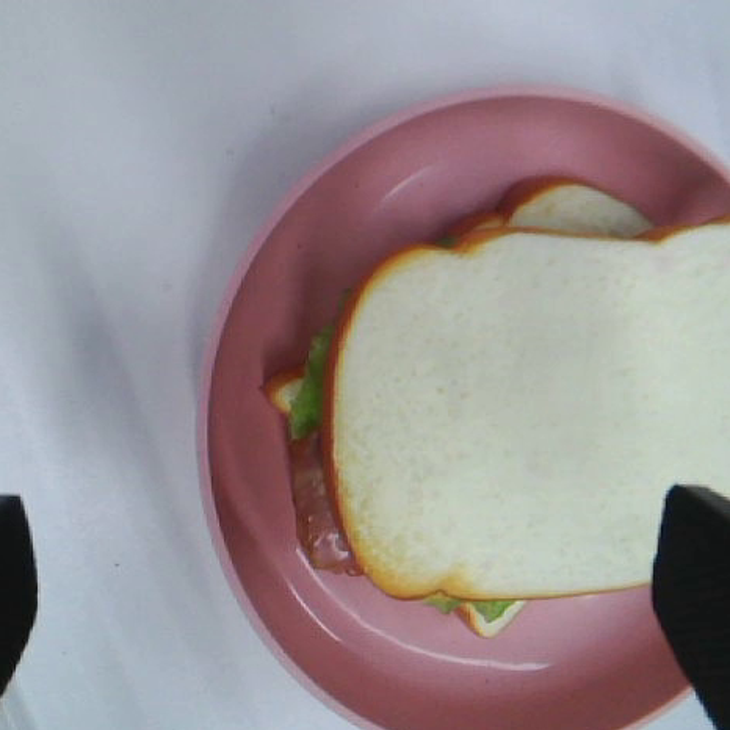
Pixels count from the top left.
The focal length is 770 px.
For the fingers to line up with the plate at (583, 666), the hand should shift 8.4 centimetres right.
In the eye-in-hand camera, the up/down gap between the gripper's aim and the plate is 12.9 centimetres down.
The camera is separated from the green lettuce leaf at (307, 406) by 22.6 centimetres.
The slice at (527, 383) is located 10.8 centimetres from the end effector's fingertips.
Looking down the gripper's axis, the fingertips are behind the plate by 11.0 centimetres.
To be in line with the green lettuce leaf at (307, 406), the fingertips should slide 0.9 centimetres left.
